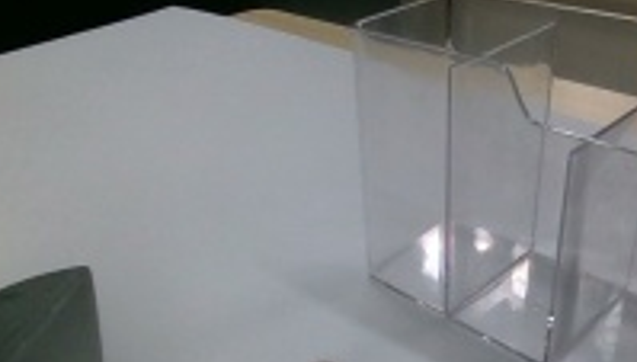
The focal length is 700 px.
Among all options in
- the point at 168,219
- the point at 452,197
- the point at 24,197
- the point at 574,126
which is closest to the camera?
the point at 452,197

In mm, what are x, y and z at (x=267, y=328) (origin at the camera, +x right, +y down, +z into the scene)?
(-18, 54, 255)

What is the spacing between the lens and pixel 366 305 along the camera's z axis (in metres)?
0.261

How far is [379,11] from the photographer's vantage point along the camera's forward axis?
1.481 metres

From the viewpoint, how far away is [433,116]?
216mm

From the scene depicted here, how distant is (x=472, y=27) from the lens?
260mm

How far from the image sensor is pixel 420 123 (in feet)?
0.729

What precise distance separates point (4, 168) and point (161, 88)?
0.126 meters

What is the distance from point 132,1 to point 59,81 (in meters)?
0.806

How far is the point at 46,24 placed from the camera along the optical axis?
1.200 meters

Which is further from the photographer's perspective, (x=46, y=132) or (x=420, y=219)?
(x=46, y=132)

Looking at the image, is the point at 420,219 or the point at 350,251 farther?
the point at 350,251

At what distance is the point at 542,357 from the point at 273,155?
20.2 cm

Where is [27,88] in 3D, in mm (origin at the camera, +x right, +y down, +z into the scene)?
(-202, -64, 509)

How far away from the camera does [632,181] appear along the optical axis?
171 millimetres

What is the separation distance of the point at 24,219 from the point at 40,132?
0.108m

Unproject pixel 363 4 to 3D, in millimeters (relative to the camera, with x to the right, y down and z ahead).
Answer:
(95, -357, 1458)

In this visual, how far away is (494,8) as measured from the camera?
25.3 cm

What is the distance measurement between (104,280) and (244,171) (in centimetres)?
10.2

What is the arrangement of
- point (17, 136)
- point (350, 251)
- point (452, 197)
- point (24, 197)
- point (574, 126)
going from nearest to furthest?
1. point (452, 197)
2. point (574, 126)
3. point (350, 251)
4. point (24, 197)
5. point (17, 136)

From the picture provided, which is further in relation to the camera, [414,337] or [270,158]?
[270,158]

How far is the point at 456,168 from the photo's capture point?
0.712ft
